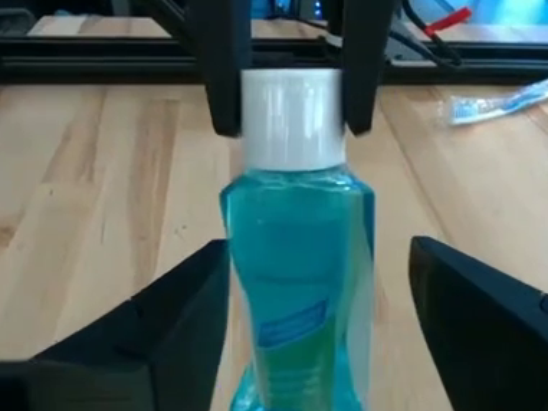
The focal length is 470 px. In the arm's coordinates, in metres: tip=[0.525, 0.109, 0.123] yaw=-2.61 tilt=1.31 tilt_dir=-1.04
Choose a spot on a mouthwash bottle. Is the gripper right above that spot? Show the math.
Mouthwash bottle: pixel (298, 286)
Going straight down, the gripper lands at: (330, 262)
Gap right in the image: about -0.007 m
Gap up in the image: about -0.008 m
Image right, in the arm's axes = (cos(yaw), sin(yaw)) = (cos(-2.61), sin(-2.61)) = (-0.862, -0.507)
Image up, in the arm's axes = (-sin(yaw), cos(yaw)) = (0.507, -0.862)
Move = gap right * image right + gap up * image up = -0.007 * (-0.862, -0.507) + (-0.008) * (0.507, -0.862) = (0.002, 0.010) m
New position = tip + move = (0.525, 0.109) + (0.002, 0.010) = (0.527, 0.119) m
Distance to move = sqrt(0.002^2 + 0.010^2) = 0.010 m
Lined up (within 0.02 m)? 0.010 < 0.02, so yes
